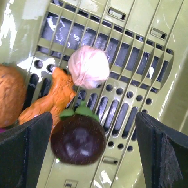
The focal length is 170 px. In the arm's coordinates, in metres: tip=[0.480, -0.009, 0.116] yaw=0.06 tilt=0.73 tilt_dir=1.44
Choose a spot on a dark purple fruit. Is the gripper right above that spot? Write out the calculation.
Dark purple fruit: at (78, 141)
Where the gripper would land: (84, 98)
Offset right in the picture ≈ -0.012 m
Offset up in the picture ≈ -0.035 m
Picture right, in the arm's axes = (cos(yaw), sin(yaw)) = (cos(0.06), sin(0.06)) = (0.998, 0.060)
Picture up, in the arm's axes = (-sin(yaw), cos(yaw)) = (-0.060, 0.998)
Move = offset right × picture right + offset up × picture up = -0.012 × (0.998, 0.060) + (-0.035) × (-0.060, 0.998) = (-0.010, -0.036) m
Goal = tip + move = (0.480, -0.009) + (-0.010, -0.036) = (0.470, -0.045) m
Length of the move = √((-0.010)² + (-0.036)²) = 0.037 m
Lined up (within 0.02 m)? 0.037 ≥ 0.02, so no
